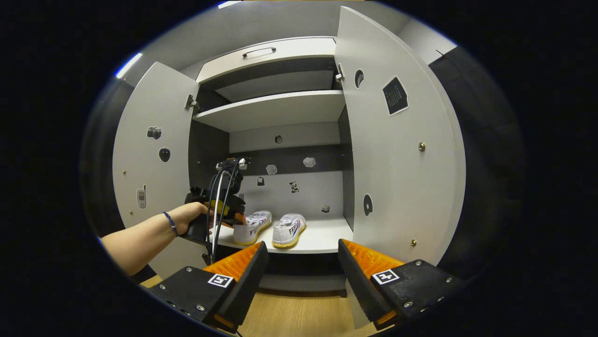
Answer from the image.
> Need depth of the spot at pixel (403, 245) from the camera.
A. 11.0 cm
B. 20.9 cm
A
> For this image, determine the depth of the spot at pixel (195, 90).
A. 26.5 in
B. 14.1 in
B
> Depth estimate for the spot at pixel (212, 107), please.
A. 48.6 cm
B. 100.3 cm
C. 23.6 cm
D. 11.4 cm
A
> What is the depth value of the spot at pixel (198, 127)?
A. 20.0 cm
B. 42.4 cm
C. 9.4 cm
B
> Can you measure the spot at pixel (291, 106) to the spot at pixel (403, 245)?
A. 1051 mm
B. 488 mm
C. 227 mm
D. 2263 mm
B
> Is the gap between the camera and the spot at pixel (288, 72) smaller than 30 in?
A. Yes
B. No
A
